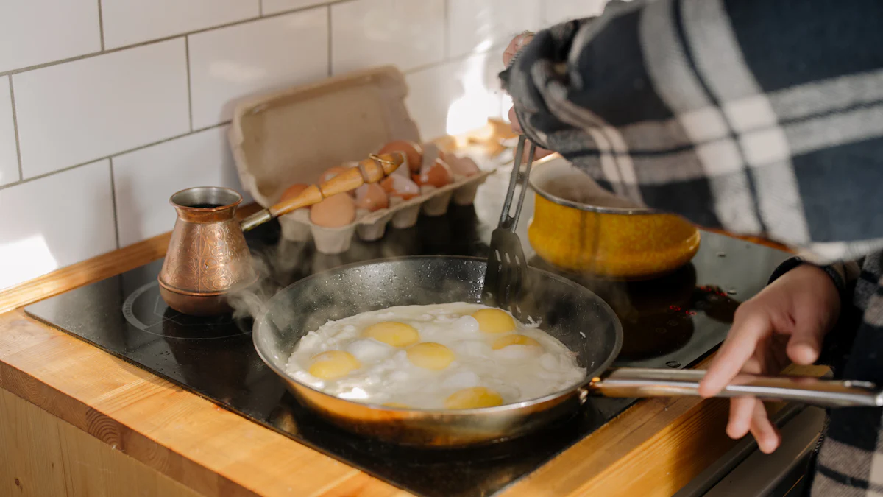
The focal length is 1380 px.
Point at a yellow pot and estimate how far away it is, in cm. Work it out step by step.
Pixel: (603, 228)
Opposite edges: (534, 202), (688, 262)
Size in the image = √((688 - 534)² + (262 - 202)²) = 165 px
Actual size ≈ 14.9 cm
Distance from the camera = focal length × actual size / size in the image = 1380 × 14.9 / 165 = 124.6 cm
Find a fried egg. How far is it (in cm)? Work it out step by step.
Pixel: (434, 358)
Opposite edges: (291, 355), (586, 372)
Size in the image = √((586 - 291)² + (372 - 355)²) = 295 px
Actual size ≈ 22.9 cm
Distance from the camera = focal length × actual size / size in the image = 1380 × 22.9 / 295 = 107.1 cm
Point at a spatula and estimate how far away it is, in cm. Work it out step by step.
Pixel: (509, 249)
Opposite edges: (504, 308), (522, 135)
Size in the image = √((522 - 504)² + (308 - 135)²) = 174 px
Actual size ≈ 14.5 cm
Distance from the camera = focal length × actual size / size in the image = 1380 × 14.5 / 174 = 115.0 cm
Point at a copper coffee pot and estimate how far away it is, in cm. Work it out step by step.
Pixel: (222, 238)
Opposite edges: (159, 282), (399, 153)
Size in the image = √((399 - 159)² + (282 - 153)²) = 272 px
Actual size ≈ 22.5 cm
Distance from the camera = focal length × actual size / size in the image = 1380 × 22.5 / 272 = 114.2 cm
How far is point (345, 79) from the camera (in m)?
1.440
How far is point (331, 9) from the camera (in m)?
1.435
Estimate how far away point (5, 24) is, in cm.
113.8
